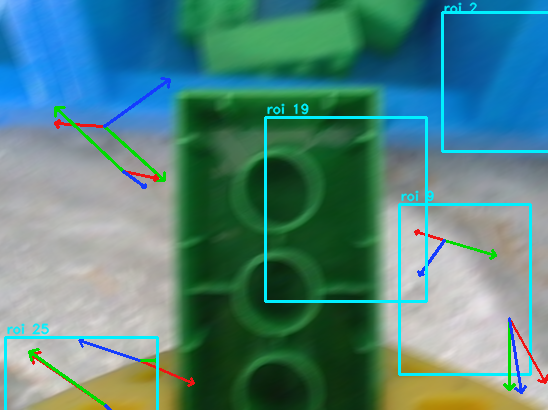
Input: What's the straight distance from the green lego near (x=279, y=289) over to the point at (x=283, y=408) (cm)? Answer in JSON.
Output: {"value_cm": 2.0}
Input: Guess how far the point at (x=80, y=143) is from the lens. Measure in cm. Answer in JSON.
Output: {"value_cm": 22.6}
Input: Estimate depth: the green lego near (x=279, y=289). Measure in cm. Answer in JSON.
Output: {"value_cm": 9.0}
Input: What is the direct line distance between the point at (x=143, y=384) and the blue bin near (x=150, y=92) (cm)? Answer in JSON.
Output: {"value_cm": 11.8}
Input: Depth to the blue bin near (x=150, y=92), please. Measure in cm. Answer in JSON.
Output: {"value_cm": 17.1}
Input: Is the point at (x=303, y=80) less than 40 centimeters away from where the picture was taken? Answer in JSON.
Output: {"value": true}
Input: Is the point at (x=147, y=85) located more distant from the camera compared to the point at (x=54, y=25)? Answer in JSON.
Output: {"value": true}
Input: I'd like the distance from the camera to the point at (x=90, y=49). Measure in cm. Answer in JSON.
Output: {"value_cm": 15.3}
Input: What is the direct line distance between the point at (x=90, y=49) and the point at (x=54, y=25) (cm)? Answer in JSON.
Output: {"value_cm": 1.2}
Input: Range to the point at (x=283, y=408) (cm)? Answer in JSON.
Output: {"value_cm": 8.4}
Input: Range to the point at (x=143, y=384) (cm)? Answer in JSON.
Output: {"value_cm": 7.7}
